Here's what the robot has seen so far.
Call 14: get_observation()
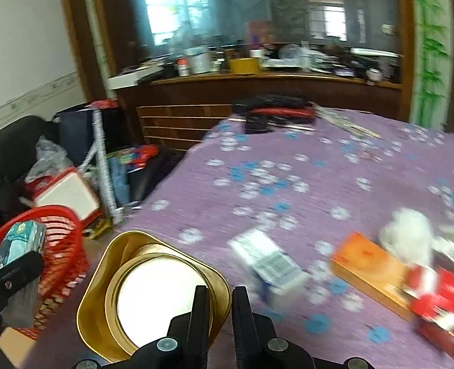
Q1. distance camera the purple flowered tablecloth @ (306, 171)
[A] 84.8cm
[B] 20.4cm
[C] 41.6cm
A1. C

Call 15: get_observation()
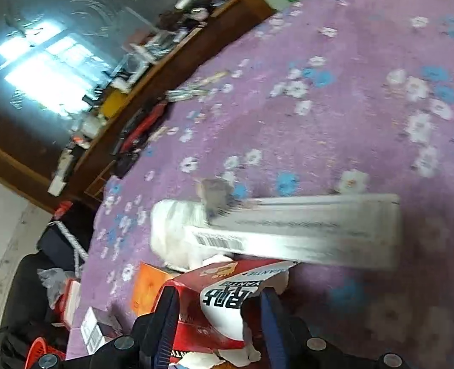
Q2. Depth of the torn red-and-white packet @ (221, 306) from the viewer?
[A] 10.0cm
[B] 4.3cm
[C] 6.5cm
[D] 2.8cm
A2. A

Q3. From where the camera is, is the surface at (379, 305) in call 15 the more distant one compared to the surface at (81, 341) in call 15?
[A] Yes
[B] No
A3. B

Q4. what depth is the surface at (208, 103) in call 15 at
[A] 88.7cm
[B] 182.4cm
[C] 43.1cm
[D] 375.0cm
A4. C

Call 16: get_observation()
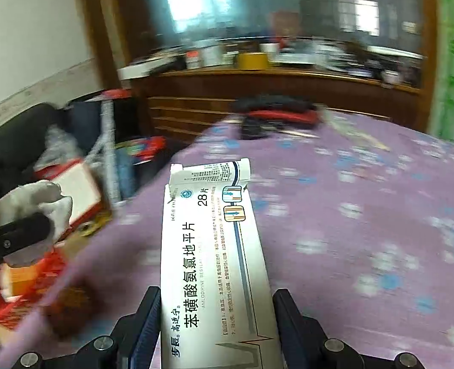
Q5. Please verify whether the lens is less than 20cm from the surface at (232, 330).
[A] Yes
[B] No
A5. A

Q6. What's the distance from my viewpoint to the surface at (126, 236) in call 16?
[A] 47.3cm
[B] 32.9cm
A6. B

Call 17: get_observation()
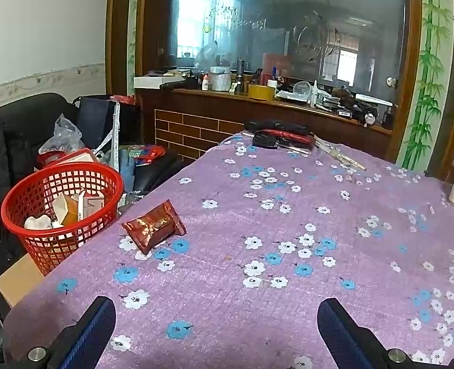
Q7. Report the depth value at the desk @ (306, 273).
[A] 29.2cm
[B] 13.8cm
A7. A

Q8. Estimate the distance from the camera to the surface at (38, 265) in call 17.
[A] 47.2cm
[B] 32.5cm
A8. B

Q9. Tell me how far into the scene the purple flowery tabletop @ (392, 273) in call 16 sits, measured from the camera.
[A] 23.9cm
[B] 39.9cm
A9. A

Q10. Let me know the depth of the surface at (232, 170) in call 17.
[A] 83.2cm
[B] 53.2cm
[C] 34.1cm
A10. B

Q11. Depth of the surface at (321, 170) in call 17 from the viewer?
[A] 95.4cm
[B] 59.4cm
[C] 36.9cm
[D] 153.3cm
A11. B

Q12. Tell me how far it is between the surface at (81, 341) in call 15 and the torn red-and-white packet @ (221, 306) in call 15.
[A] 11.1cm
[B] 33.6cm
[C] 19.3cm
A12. B

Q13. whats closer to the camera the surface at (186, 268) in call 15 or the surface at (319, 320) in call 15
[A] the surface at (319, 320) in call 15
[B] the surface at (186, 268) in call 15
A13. A

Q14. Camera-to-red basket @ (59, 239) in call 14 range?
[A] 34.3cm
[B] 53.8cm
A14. A

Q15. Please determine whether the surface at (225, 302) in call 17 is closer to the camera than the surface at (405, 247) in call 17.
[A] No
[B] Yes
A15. B

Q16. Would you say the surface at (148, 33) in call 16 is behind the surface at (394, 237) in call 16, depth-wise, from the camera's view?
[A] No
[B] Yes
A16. B

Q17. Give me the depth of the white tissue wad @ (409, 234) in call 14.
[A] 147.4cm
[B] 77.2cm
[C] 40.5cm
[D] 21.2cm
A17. D

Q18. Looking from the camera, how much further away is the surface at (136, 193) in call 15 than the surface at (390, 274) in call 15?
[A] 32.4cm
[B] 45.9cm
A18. A

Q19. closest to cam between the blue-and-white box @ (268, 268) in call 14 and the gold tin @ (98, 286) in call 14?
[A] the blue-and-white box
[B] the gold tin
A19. B

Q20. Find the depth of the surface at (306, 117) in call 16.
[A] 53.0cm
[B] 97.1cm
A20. A

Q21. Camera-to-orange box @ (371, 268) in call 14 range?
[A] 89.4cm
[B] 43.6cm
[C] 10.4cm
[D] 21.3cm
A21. D

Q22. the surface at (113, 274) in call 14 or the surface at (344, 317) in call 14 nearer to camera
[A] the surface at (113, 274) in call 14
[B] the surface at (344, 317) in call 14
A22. A

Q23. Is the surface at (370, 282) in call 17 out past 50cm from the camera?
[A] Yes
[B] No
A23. B

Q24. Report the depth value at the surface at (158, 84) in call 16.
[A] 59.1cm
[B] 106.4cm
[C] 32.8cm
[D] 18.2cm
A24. B

